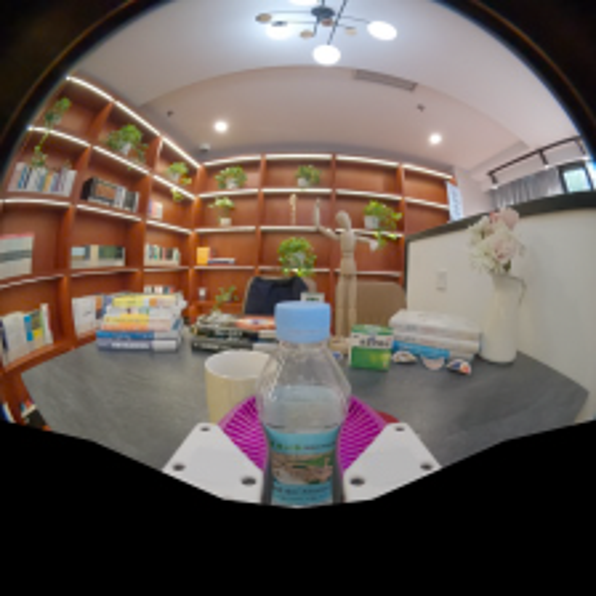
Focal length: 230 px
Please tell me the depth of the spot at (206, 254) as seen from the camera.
2.51 m

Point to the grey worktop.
(134, 400)

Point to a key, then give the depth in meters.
No key in this image

